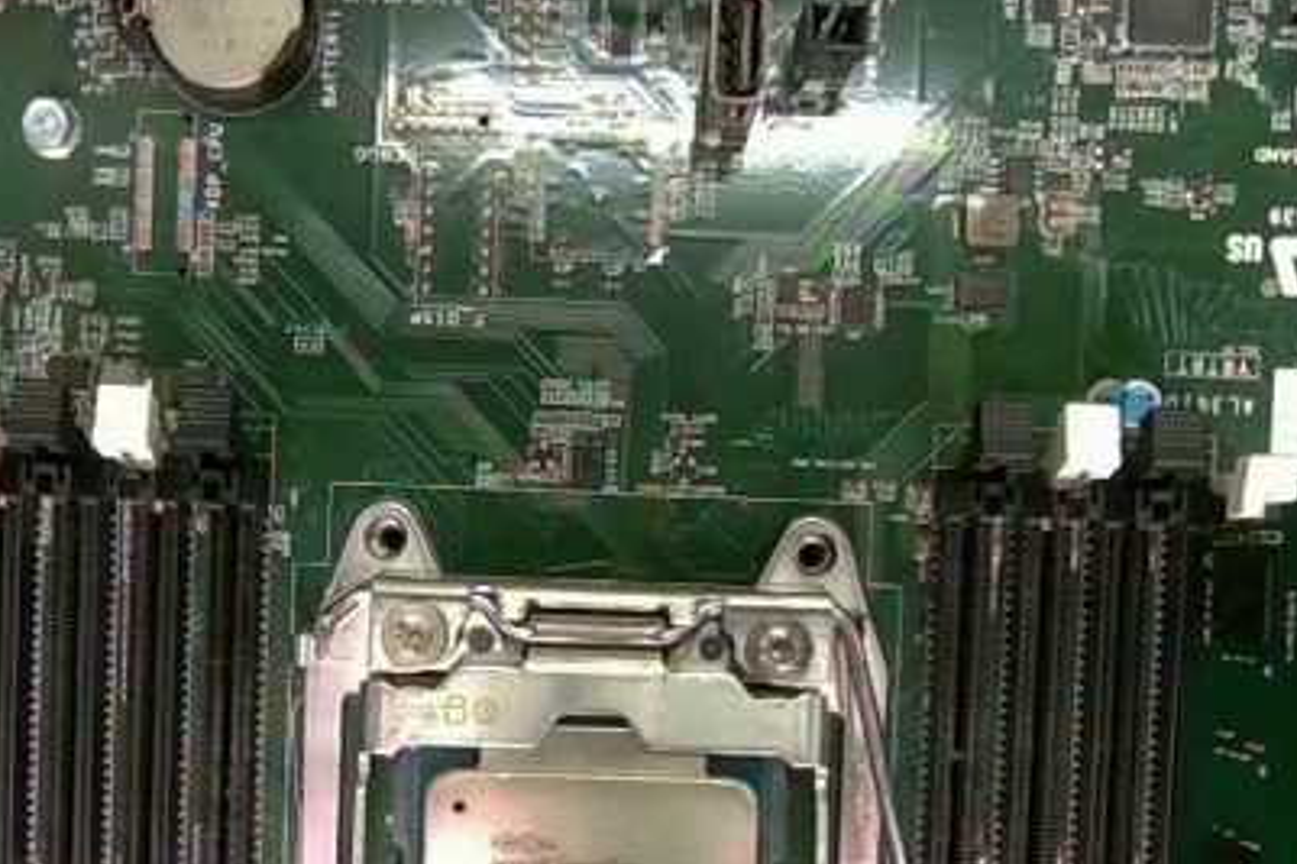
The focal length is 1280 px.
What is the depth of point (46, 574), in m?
0.165
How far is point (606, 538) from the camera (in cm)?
16.9
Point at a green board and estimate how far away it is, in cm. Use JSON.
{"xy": [473, 283], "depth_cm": 16.8}
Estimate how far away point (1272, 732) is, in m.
0.144
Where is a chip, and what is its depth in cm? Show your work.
Position in the image: (1169, 1)
Edges: (1127, 3), (1214, 3)
Span in pixels = 1214 - 1127 = 87 px
Real span ≈ 1.1 cm
Depth = focal length × real span / span in pixels = 1280 × 1.1 / 87 = 16.2 cm
